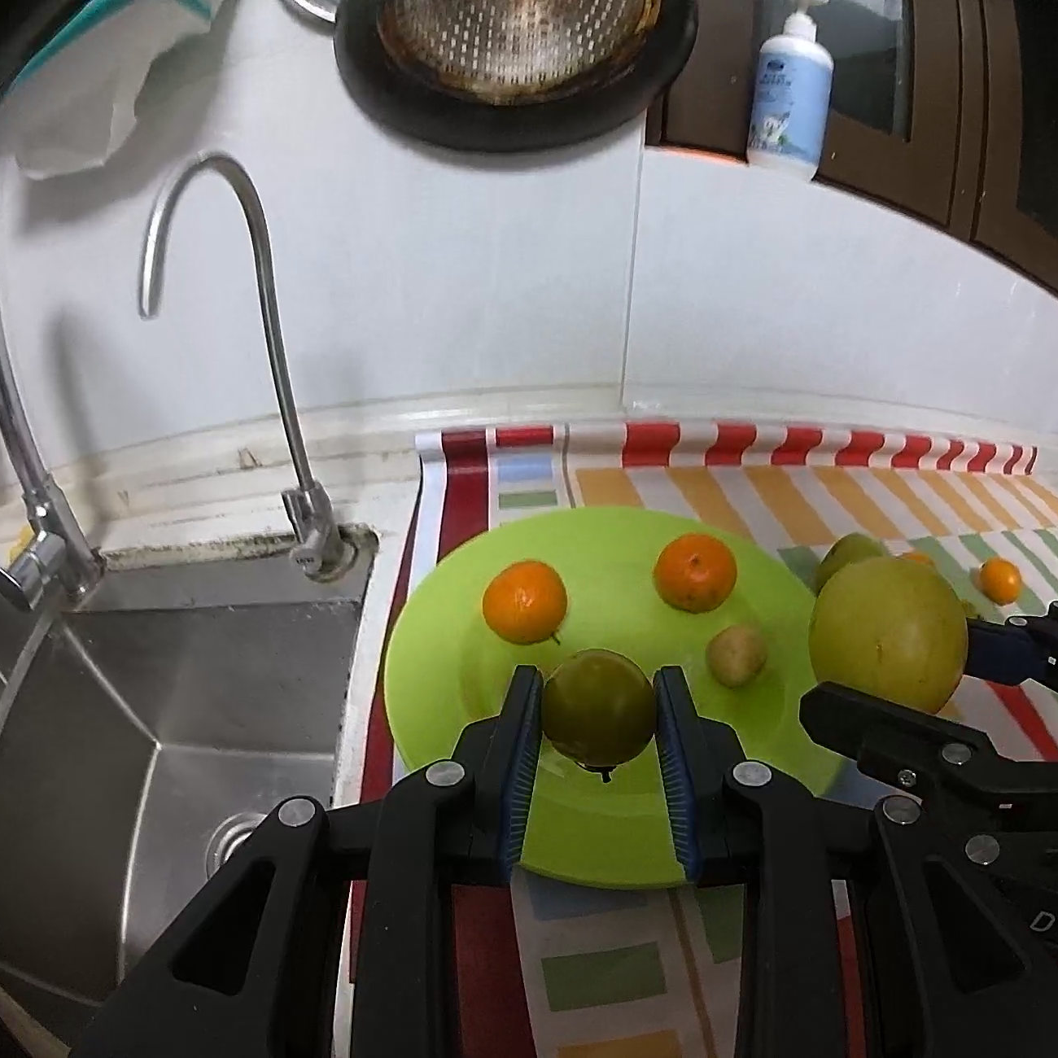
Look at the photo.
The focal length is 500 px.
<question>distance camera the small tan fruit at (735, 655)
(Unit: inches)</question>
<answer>Its depth is about 8.7 in.</answer>
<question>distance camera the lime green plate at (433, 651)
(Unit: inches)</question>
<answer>Its depth is about 8.7 in.</answer>
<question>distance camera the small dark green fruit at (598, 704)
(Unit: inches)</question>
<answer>Its depth is about 4.1 in.</answer>
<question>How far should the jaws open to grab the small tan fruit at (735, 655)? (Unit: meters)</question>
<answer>It measures about 0.030 m.</answer>
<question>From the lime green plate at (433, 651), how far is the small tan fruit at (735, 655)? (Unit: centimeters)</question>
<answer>It comes to 13.9 cm.</answer>
